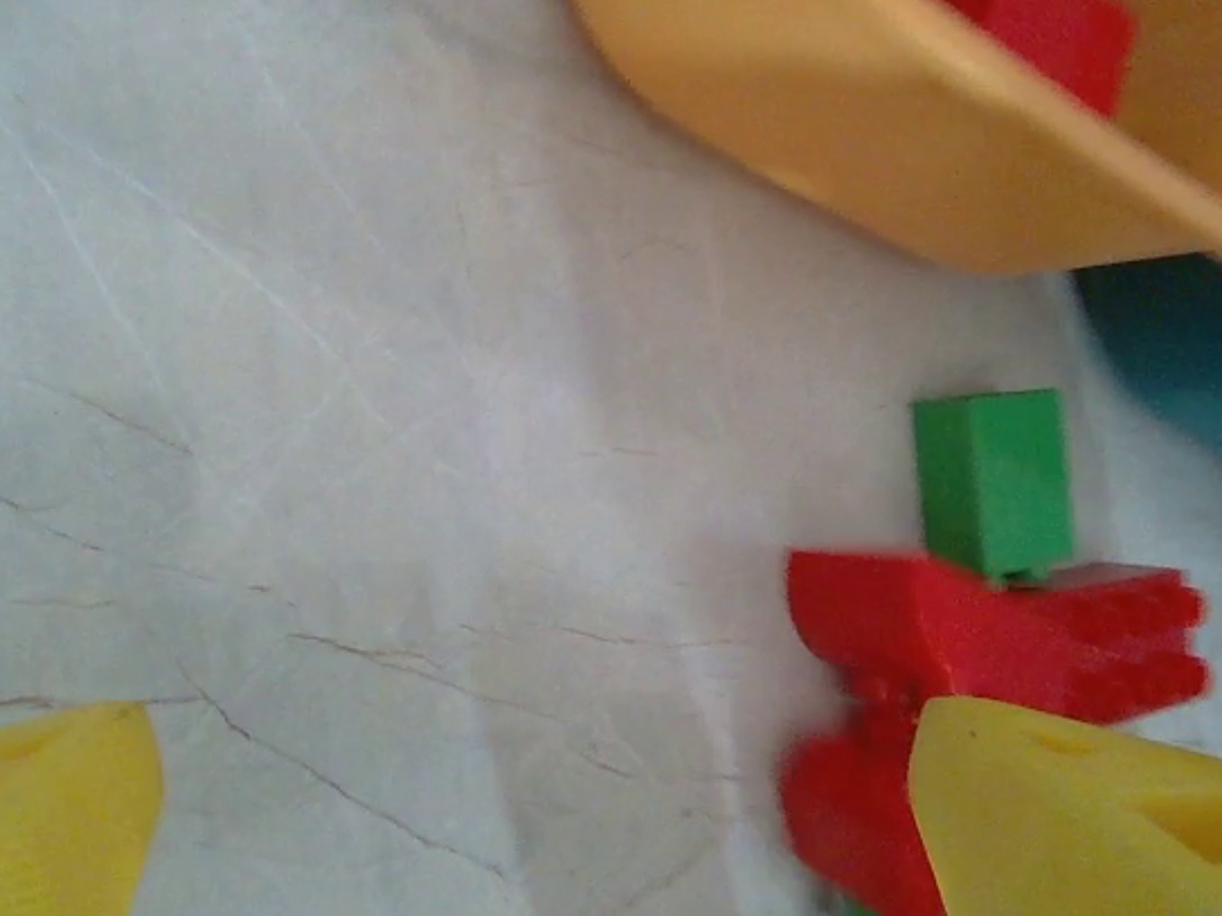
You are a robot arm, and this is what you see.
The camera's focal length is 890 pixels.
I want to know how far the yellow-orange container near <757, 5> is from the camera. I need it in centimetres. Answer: about 12.2 centimetres
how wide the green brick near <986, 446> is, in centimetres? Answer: about 3.4 centimetres
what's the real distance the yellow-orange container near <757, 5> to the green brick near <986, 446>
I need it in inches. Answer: about 4.4 inches
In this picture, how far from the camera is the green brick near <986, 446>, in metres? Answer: about 0.186 metres
